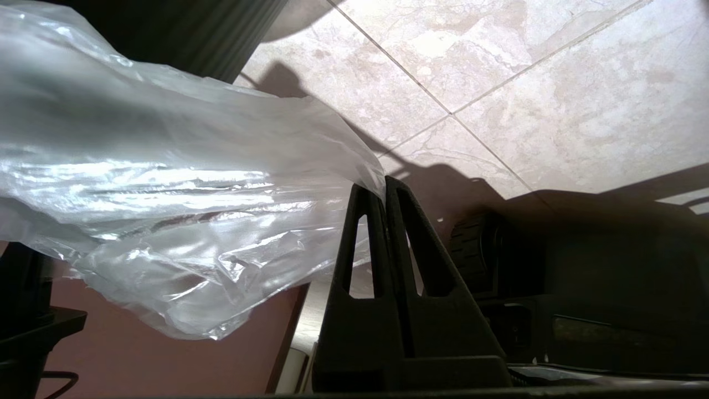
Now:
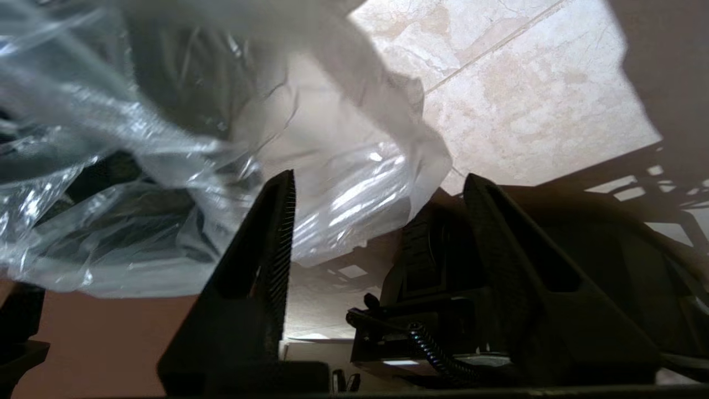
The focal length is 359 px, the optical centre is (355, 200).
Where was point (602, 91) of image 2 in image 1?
[690, 92]
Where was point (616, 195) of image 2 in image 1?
[692, 207]
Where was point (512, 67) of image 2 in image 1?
[589, 64]
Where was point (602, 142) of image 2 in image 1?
[682, 149]
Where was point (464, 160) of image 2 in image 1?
[523, 162]
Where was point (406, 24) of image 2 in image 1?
[479, 17]
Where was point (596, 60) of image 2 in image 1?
[689, 57]
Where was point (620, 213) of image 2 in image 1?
[695, 227]
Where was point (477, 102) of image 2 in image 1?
[545, 101]
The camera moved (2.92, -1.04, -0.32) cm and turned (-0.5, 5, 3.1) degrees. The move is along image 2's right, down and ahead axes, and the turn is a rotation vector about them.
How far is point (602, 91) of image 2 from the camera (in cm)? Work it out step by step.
Match in image 1: (690, 92)
Lens distortion: small
Without the rotation = (690, 92) rotated by (0.5, -5, -3.1) degrees = (631, 80)
Shift in x = 631 - 602 = 29 px
Pixels from centre = 631 - 355 = 276 px
Depth = (focal length * move right - pixels from centre * move ahead) / shift = (359 * 2.92 - 276 * (-0.32)) / 29 = (1048.28 - (-88.32)) / 29 = 1136.6 / 29 = 39.2 cm
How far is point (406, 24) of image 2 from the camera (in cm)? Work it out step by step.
Match in image 1: (479, 17)
Lens distortion: small
Without the rotation = (479, 17) rotated by (0.5, -5, -3.1) degrees = (436, 12)
Shift in x = 436 - 406 = 30 px
Pixels from centre = 436 - 355 = 81 px
Depth = (focal length * move right - pixels from centre * move ahead) / shift = (359 * 2.92 - 81 * (-0.32)) / 30 = (1048.28 - (-25.92)) / 30 = 1074.2 / 30 = 35.8 cm
